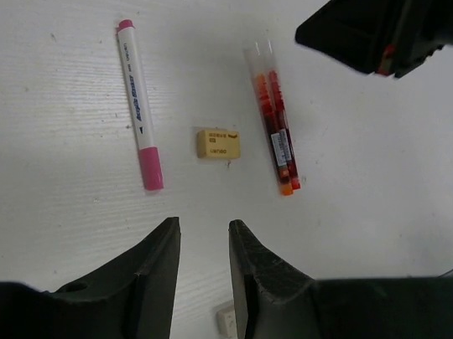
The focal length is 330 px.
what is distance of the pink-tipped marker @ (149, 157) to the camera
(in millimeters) 232mm
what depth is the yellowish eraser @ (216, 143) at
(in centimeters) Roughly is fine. 26cm
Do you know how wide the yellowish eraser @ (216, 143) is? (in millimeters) 22mm
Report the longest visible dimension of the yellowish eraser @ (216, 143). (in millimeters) 34mm
